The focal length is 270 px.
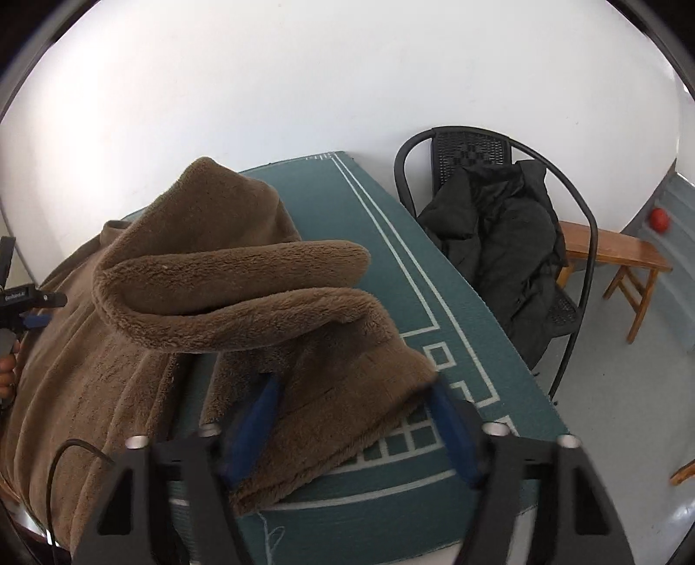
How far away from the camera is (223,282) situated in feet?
0.303

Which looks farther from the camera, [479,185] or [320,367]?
[479,185]

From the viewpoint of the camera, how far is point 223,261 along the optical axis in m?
0.092

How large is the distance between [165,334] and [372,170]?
2.398ft

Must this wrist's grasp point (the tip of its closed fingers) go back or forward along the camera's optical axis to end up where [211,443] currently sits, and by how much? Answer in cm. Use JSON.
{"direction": "back", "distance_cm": 6.6}

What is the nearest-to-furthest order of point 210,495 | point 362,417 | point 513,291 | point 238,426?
point 210,495 → point 238,426 → point 362,417 → point 513,291

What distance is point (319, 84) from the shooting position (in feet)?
1.682

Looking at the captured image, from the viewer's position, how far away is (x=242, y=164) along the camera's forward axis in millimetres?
616

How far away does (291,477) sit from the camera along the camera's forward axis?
0.304ft

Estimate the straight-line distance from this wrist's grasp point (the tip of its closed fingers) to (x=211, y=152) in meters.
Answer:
0.739

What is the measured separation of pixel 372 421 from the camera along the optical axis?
101 millimetres

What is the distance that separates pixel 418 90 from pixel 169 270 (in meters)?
0.779

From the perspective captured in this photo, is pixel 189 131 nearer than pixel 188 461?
No

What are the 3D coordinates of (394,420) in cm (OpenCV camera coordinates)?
(1.8, 4.9, 10.6)

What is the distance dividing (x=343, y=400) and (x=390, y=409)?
0.79 inches

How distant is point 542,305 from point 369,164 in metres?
0.576

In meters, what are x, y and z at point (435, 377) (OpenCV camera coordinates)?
(0.033, 0.030, 0.103)

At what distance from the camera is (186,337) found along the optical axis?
7.9 centimetres

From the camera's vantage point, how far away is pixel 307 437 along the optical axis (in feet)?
0.334

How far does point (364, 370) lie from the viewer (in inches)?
4.37

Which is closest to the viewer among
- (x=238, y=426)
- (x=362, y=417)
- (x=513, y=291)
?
(x=238, y=426)

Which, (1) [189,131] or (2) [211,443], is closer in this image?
(2) [211,443]

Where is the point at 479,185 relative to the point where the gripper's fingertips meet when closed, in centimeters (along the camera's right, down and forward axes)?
(34.7, -36.5, 50.4)

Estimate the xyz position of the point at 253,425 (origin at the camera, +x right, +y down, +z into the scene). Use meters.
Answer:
(-0.032, 0.039, 0.076)

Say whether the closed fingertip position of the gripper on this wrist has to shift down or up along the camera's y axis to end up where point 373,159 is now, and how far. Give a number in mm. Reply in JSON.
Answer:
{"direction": "up", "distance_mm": 437}

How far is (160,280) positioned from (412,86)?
2.548ft

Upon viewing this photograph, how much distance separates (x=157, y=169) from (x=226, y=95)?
0.285 m
